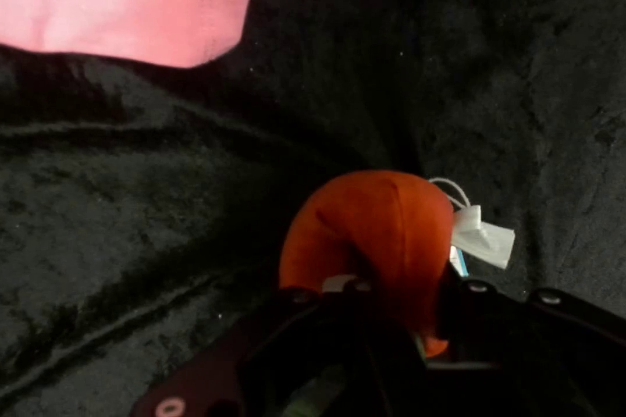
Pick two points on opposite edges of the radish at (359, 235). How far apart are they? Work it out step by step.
Physical size ≈ 5.7 cm
Opposite edges: (300, 209), (442, 273)
Apparent size = √((442 - 300)² + (273 - 209)²) = 156 px
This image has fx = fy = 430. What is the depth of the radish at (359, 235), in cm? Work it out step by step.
Depth = focal length × physical size / apparent size = 430 × 5.7 / 156 = 15.7 cm
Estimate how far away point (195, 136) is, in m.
0.18
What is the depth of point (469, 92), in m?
0.20
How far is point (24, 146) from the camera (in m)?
0.17
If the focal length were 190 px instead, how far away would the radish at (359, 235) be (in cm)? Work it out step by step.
Depth = focal length × physical size / apparent size = 190 × 5.7 / 156 = 6.9 cm
